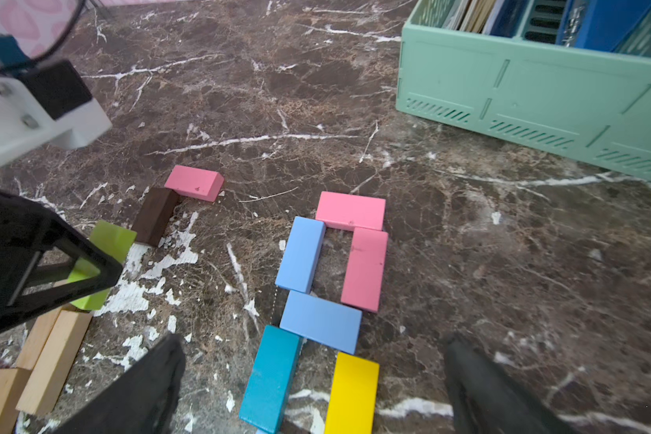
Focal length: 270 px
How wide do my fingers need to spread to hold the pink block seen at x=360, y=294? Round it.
about 1in
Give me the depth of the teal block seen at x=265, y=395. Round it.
about 8in
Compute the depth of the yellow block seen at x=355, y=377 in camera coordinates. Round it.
about 7in
